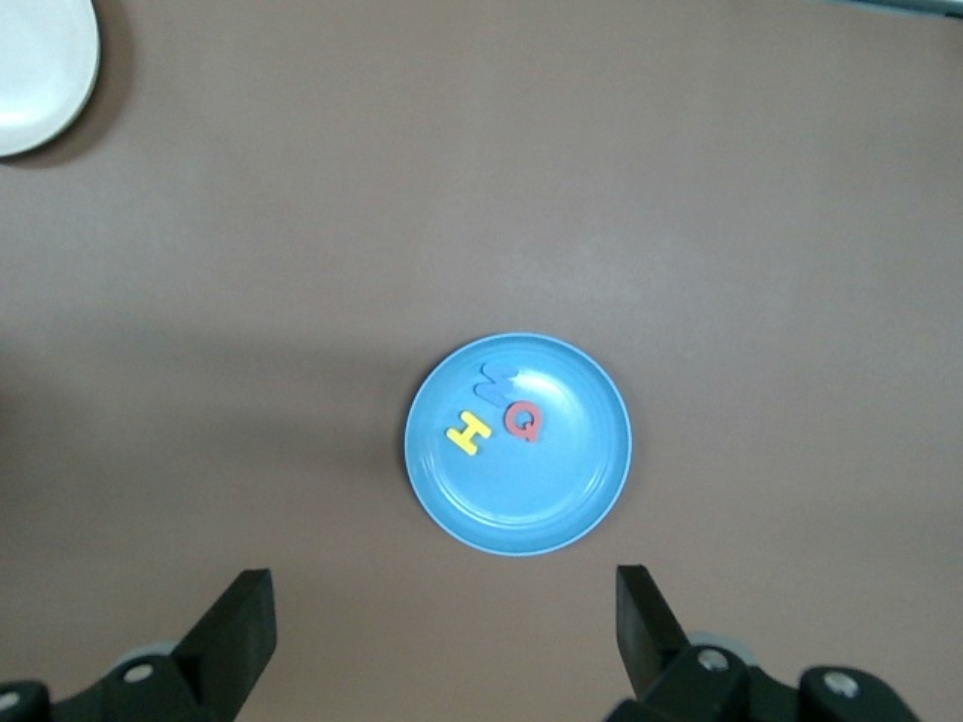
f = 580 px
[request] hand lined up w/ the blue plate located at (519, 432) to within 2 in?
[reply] Nope
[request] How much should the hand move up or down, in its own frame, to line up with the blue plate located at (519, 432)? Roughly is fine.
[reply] Down by 4 cm
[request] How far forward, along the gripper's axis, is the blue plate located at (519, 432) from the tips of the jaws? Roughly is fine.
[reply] 35 cm
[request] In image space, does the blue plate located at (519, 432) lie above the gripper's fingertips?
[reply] Yep
